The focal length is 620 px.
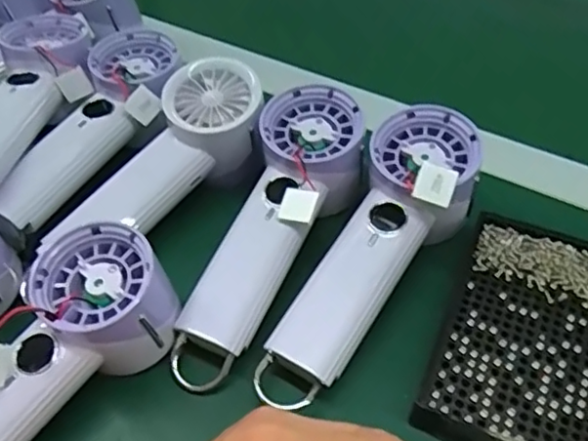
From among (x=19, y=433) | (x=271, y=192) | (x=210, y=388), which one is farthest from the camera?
(x=271, y=192)

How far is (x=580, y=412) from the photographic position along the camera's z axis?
30.6 cm

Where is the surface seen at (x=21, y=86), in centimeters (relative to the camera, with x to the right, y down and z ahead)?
(-18.2, -9.0, 40.9)

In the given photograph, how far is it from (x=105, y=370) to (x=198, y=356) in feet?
0.165

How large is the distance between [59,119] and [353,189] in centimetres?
20.3

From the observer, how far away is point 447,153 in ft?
1.206

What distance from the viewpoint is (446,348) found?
0.328 metres

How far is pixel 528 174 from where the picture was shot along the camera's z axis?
430 millimetres

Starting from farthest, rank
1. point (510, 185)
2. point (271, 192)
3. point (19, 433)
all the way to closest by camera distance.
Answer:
point (510, 185) > point (271, 192) > point (19, 433)

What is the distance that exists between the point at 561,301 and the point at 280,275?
15.5 centimetres

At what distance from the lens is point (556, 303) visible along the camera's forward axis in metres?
0.346

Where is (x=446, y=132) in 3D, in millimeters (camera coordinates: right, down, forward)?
(91, -53, 376)

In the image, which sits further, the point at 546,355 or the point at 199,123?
the point at 199,123

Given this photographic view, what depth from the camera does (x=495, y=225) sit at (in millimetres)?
377

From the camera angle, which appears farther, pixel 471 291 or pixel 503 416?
pixel 471 291

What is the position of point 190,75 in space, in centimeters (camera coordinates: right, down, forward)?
(-6.7, -9.5, 40.4)

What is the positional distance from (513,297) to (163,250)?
20.3 cm

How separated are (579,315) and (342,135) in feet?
0.549

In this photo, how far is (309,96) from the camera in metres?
0.394

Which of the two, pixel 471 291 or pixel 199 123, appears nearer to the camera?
pixel 471 291

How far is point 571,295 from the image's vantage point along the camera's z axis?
349mm

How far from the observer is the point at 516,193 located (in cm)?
42.3

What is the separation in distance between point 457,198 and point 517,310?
70 millimetres
